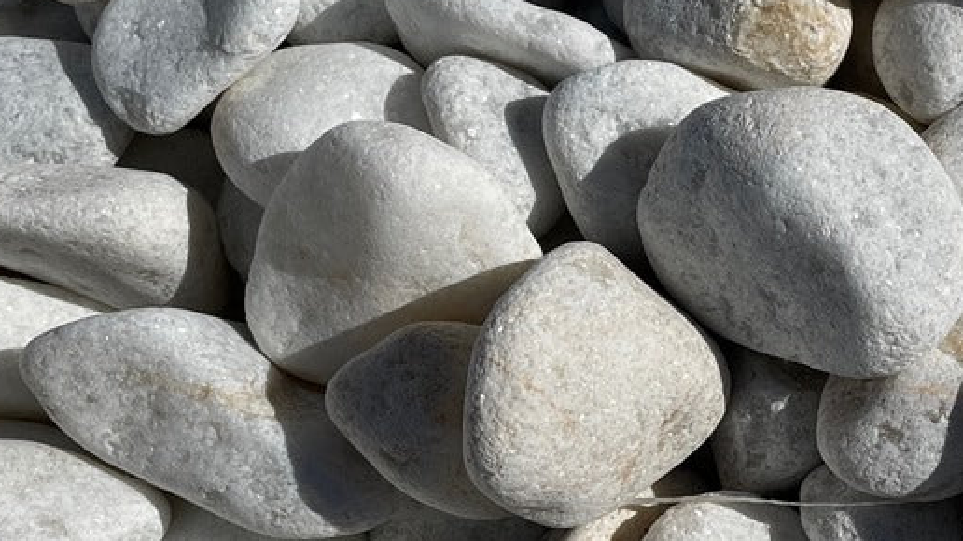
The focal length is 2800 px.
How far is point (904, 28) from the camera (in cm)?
42.8
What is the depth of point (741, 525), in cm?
41.2
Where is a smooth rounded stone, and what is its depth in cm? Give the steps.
Location: (204, 420)
Edges: (36, 338), (394, 510)
Span in the image = sqrt((394 - 36)^2 + (510 - 338)^2) = 397 px
Actual span: about 5.9 cm
Distance from the camera = focal length * actual span / span in the image = 2800 * 5.9 / 397 = 41.6 cm
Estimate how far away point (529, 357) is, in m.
0.39
